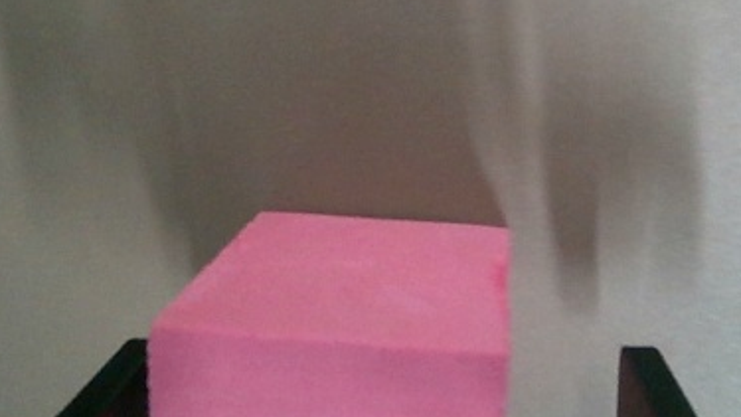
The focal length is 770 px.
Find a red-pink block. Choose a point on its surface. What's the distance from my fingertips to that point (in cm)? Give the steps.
Where the fingertips would meet: at (394, 385), depth ~ 16.4 cm
Red-pink block: at (334, 404), depth ~ 12.2 cm
Forward = object depth - fingertip depth = 12.2 - 16.4 = -4.2 cm
Right of the fingertips ~ -0.7 cm
Down from the fingertips ~ -1.3 cm
Straight-line distance = sqrt(forward**2 + right**2 + down**2) = sqrt((-4.2)**2 + (-0.7)**2 + (-1.3)**2) = 4.5 cm
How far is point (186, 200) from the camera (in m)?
0.19
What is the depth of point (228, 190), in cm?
18.9
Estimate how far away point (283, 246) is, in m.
0.16
